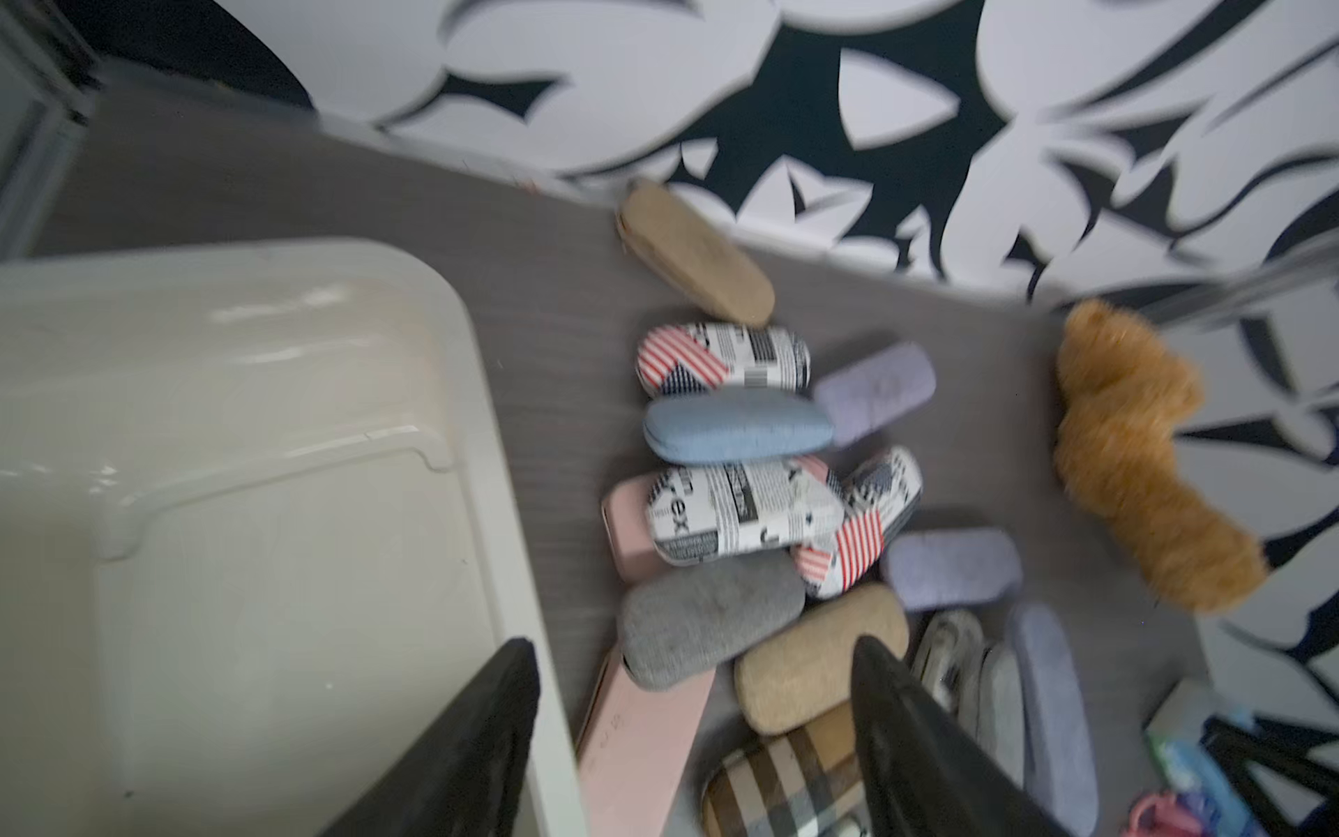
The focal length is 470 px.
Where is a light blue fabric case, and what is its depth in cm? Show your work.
Position in the image: (727, 425)
Edge pixels: (735, 389), (742, 460)
Size in the image = √((742 - 735)² + (460 - 389)²) = 71 px
Real size ≈ 5.2 cm
Depth = focal length · real size / size in the image = 470 · 5.2 / 71 = 34.4 cm
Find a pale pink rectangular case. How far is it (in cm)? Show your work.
Position in the image: (639, 730)
Edge pixels: (582, 730), (684, 764)
Size in the image = √((684 - 582)² + (764 - 730)²) = 108 px
Real size ≈ 7.1 cm
Depth = focal length · real size / size in the image = 470 · 7.1 / 108 = 30.9 cm
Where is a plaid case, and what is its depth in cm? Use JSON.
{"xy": [783, 789], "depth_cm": 31.6}
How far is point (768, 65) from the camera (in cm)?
35.6
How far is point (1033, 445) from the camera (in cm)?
56.3
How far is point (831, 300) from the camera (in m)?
0.512
